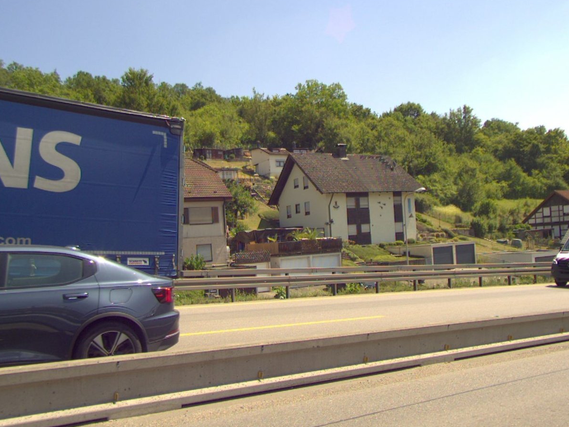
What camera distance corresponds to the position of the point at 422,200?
250 feet

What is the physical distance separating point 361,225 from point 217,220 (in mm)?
43497

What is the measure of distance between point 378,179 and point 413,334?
1905 inches

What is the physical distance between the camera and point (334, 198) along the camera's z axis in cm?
5000

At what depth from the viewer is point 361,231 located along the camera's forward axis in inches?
2023

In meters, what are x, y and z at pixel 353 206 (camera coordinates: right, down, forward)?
(7.27, -0.67, 51.18)

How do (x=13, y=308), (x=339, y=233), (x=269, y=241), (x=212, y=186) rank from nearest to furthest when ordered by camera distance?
(x=13, y=308) < (x=212, y=186) < (x=269, y=241) < (x=339, y=233)

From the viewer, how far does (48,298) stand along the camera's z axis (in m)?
4.47

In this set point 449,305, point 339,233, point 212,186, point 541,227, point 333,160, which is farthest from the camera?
point 541,227

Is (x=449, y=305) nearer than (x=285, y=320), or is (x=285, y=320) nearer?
(x=285, y=320)

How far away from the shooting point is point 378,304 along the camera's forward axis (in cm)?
1217

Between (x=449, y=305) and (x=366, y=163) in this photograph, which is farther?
(x=366, y=163)

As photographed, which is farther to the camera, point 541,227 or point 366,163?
point 541,227

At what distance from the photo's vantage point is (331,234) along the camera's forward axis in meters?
40.2

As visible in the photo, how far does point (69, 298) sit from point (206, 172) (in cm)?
488

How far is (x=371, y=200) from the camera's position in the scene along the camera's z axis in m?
52.5

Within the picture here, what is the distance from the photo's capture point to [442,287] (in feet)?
56.3

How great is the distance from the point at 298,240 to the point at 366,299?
82.7 feet

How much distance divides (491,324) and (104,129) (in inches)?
274

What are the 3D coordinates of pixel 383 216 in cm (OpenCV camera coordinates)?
(1084, 38, 5313)

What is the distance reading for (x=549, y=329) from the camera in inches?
319

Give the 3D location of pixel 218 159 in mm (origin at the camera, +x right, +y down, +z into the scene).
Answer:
(-1299, -1021, 9246)

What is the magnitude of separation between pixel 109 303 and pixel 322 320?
18.1ft
